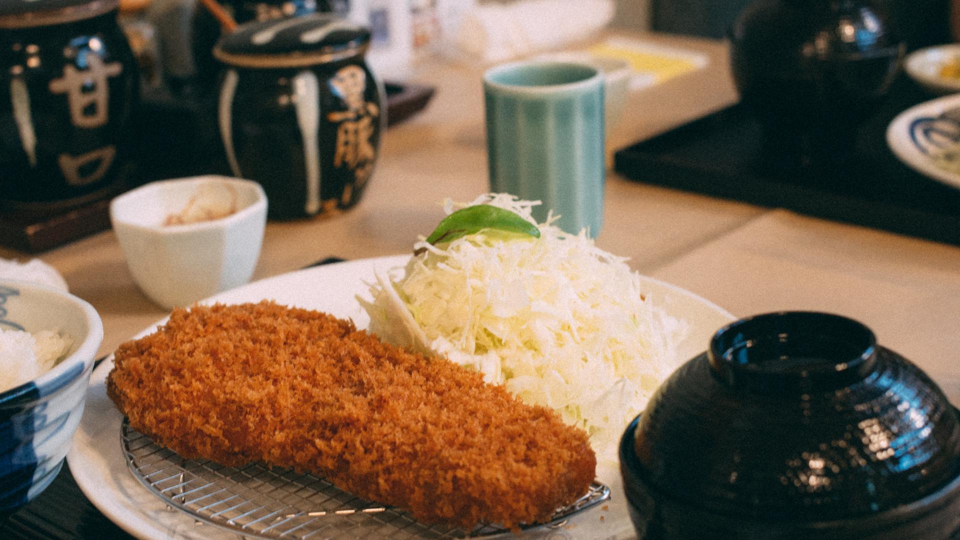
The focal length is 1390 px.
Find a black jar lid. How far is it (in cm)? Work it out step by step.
Location: (292, 42)
Edge pixels: (213, 50), (369, 35)
Span in pixels = √((369 - 213)² + (50 - 35)²) = 157 px
True span ≈ 8.3 cm
Distance = focal length · true span / span in pixels = 1390 · 8.3 / 157 = 73.5 cm
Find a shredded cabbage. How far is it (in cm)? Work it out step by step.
Location: (534, 321)
Edge pixels: (378, 275), (672, 370)
Span in pixels = √((672 - 378)² + (370 - 275)²) = 309 px
True span ≈ 13.0 cm
Distance = focal length · true span / span in pixels = 1390 · 13.0 / 309 = 58.5 cm
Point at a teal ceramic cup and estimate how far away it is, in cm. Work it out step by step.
Location: (549, 139)
Edge pixels: (526, 62), (576, 232)
Span in pixels = √((576 - 526)² + (232 - 62)²) = 177 px
True span ≈ 8.9 cm
Distance = focal length · true span / span in pixels = 1390 · 8.9 / 177 = 69.9 cm
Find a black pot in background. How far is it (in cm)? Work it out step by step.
Location: (300, 111)
Edge pixels: (283, 19), (320, 213)
Span in pixels = √((320 - 283)² + (213 - 19)²) = 197 px
True span ≈ 10.5 cm
Distance = focal length · true span / span in pixels = 1390 · 10.5 / 197 = 74.1 cm
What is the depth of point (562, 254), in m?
0.598
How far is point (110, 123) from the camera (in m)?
0.765
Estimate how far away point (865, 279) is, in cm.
67.8
